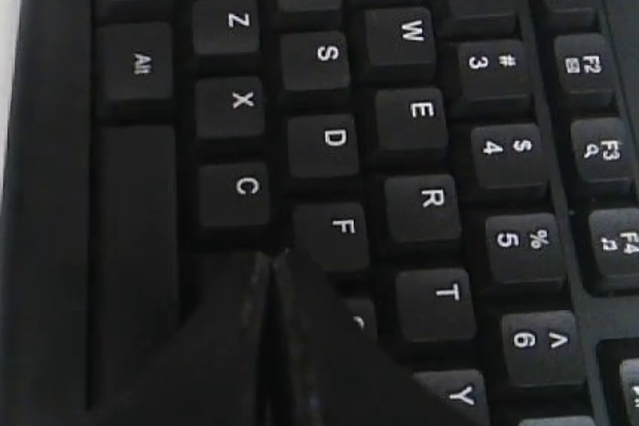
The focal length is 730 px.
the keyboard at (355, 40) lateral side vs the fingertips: right
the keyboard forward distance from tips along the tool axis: 5.8 centimetres
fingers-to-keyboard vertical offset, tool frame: up 3.7 centimetres
